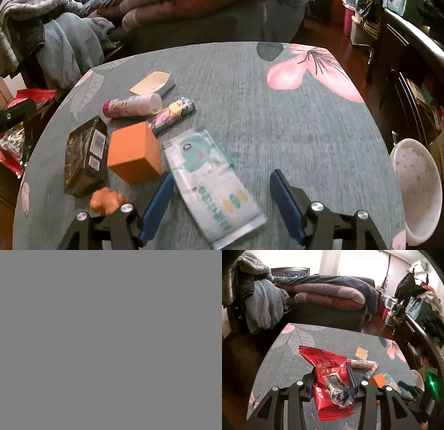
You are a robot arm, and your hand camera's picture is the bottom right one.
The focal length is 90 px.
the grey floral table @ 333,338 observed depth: 31.6 centimeters
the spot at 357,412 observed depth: 14.4 centimeters
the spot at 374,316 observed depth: 216.4 centimeters
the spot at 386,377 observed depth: 21.3 centimeters
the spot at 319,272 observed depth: 236.9 centimeters
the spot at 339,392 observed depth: 8.9 centimeters
